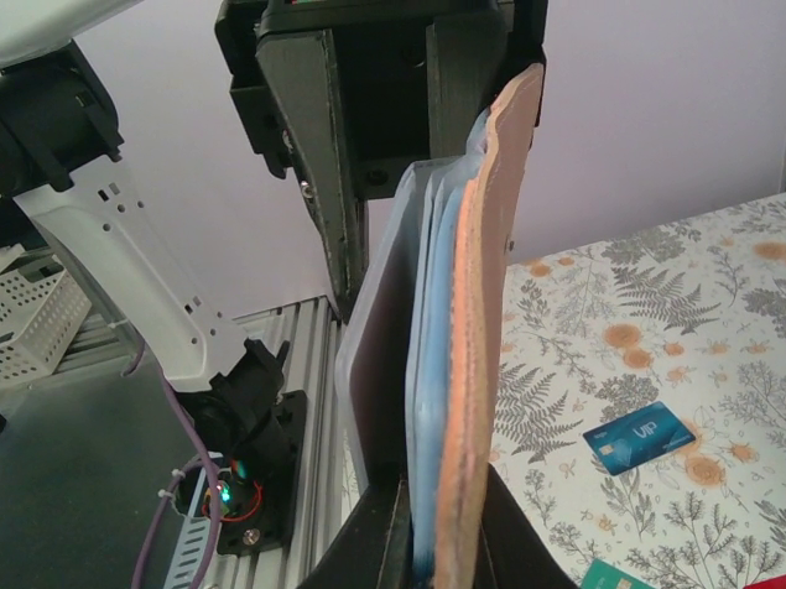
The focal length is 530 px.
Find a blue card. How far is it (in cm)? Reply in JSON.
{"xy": [647, 433], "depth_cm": 48.9}
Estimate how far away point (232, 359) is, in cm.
46.1
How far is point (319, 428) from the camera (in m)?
0.599
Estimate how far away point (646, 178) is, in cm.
76.4
